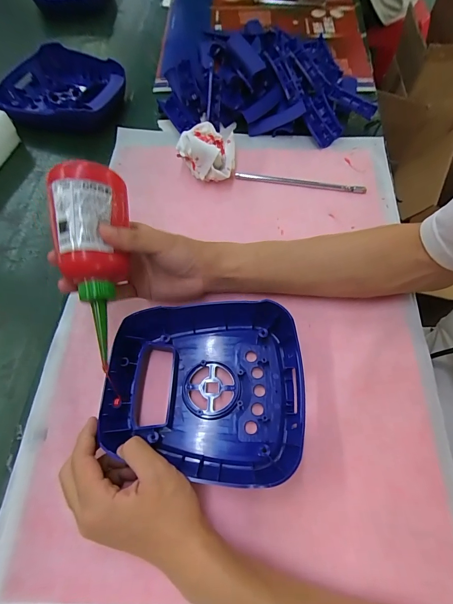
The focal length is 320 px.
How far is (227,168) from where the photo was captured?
0.431m

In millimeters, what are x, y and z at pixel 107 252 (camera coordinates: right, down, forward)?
(-98, -40, 268)

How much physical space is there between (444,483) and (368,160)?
1.391 ft

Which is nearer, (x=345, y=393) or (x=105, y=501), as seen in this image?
(x=105, y=501)

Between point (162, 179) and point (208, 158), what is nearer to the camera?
point (208, 158)

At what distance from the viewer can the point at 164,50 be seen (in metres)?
0.604

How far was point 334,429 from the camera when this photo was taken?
0.292m

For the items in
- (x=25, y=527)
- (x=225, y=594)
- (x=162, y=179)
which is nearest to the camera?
(x=225, y=594)

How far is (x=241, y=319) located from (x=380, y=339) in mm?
151

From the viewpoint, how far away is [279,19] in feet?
2.216

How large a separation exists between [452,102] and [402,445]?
109.7cm

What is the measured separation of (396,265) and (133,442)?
296 millimetres

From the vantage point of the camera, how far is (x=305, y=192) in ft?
1.483

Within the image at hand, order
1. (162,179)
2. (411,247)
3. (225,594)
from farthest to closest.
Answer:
(162,179) → (411,247) → (225,594)

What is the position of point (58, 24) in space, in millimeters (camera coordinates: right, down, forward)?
(-339, -555, 693)

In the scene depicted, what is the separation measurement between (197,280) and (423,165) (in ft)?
3.413

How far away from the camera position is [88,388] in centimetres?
31.8

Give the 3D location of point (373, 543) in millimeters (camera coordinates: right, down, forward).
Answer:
(122, 200, 246)

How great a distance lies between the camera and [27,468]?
27.8 centimetres

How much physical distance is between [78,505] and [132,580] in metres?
0.089

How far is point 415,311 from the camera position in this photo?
0.354 meters

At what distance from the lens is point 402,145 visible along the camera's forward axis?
40.43 inches

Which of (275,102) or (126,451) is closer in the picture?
(126,451)
